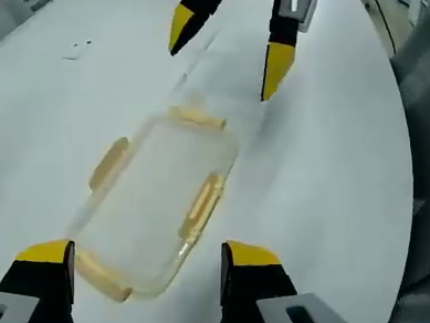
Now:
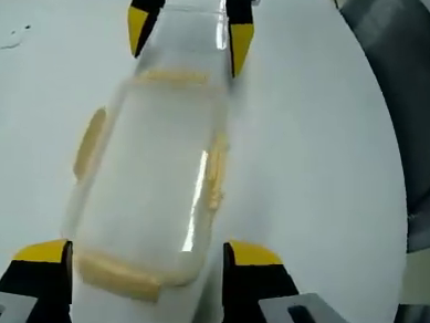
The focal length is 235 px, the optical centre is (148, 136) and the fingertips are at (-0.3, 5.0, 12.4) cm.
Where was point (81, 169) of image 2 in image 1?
[96, 184]
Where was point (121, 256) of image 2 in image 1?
[108, 261]
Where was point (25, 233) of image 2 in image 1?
[42, 227]
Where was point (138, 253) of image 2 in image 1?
[122, 262]
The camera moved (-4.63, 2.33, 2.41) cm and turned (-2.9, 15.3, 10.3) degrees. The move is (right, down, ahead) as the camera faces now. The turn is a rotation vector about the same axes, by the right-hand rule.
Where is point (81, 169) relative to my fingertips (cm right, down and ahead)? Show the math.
Match in image 1: (96, 184)
Lens distortion: small
With the camera's turn undone = (96, 184) rotated by (2.9, -15.3, -10.3) degrees = (35, 191)
Disparity in x = 35 − 81 = -46 px
Pixels from centre = 35 − 148 = -113 px
Depth = (focal length × move right − pixels from centre × move ahead) ÷ disparity = (235 × (-4.63) − (-113) × 2.41) ÷ (-46) = (-1088.05 − (-272.33)) ÷ (-46) = -815.72 ÷ (-46) = 17.7 cm
Right of the camera ≈ -5.3 cm
Down from the camera ≈ 2.6 cm
From the fingertips = (right, down, depth) − fingertips = (-5.3, 2.6, 17.7) − (-0.3, 5.0, 12.4) = (-5.0, -2.4, 5.3) cm
If I closed now, would that point be between the fingertips? no
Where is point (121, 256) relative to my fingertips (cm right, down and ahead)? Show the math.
Match in image 1: (108, 261)
Lens distortion: significant, but it mostly cancels in the depth
With the camera's turn undone = (108, 261) rotated by (2.9, -15.3, -10.3) degrees = (65, 265)
Disparity in x = 65 − 121 = -56 px
Pixels from centre = 65 − 148 = -83 px
Depth = (focal length × move right − pixels from centre × move ahead) ÷ disparity = (235 × (-4.63) − (-83) × 2.41) ÷ (-56) = (-1088.05 − (-200.03)) ÷ (-56) = -888.02 ÷ (-56) = 15.9 cm
Right of the camera ≈ -2.1 cm
Down from the camera ≈ 9.0 cm
From the fingertips = (right, down, depth) − fingertips = (-2.1, 9.0, 15.9) − (-0.3, 5.0, 12.4) = (-1.8, 4.0, 3.5) cm
If I closed now, would that point be between the fingertips? no
